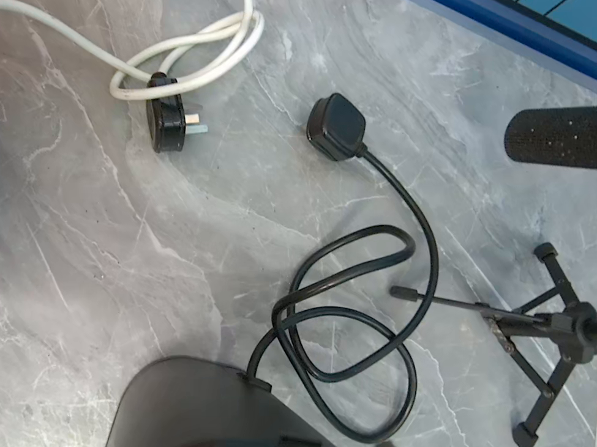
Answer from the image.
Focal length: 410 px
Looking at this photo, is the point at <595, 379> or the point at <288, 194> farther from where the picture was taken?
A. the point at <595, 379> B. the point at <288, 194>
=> A. the point at <595, 379>
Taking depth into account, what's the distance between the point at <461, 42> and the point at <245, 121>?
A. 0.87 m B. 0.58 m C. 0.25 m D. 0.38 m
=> C. 0.25 m
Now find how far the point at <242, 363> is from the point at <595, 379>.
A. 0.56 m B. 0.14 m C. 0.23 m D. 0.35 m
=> D. 0.35 m
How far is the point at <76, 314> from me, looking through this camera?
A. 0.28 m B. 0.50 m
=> A. 0.28 m
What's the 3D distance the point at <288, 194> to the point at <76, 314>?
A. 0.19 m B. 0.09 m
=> A. 0.19 m
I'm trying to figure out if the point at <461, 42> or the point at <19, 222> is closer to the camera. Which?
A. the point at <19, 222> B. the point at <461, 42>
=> A. the point at <19, 222>
